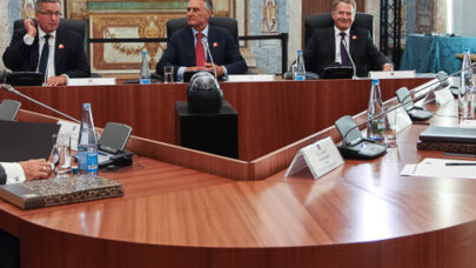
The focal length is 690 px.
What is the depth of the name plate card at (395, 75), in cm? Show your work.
Endpoints: (368, 75), (416, 74)
Actual size ~ 35.0 cm
Size in pixels = sqrt((416 - 368)**2 + (75 - 74)**2) = 48 px
Depth = focal length * actual size / size in pixels = 690 * 35.0 / 48 = 503.1 cm
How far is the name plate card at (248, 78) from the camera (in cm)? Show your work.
Endpoints: (227, 78), (274, 77)
Actual size ~ 34.1 cm
Size in pixels = sqrt((274 - 227)**2 + (78 - 77)**2) = 47 px
Depth = focal length * actual size / size in pixels = 690 * 34.1 / 47 = 500.6 cm
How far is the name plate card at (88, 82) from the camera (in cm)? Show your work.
Endpoints: (67, 82), (116, 81)
Actual size ~ 32.4 cm
Size in pixels = sqrt((116 - 67)**2 + (82 - 81)**2) = 49 px
Depth = focal length * actual size / size in pixels = 690 * 32.4 / 49 = 456.2 cm
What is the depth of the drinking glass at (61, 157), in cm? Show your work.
Endpoints: (59, 132), (64, 175)
Actual size ~ 15.2 cm
Size in pixels = sqrt((64 - 59)**2 + (175 - 132)**2) = 43 px
Depth = focal length * actual size / size in pixels = 690 * 15.2 / 43 = 243.9 cm
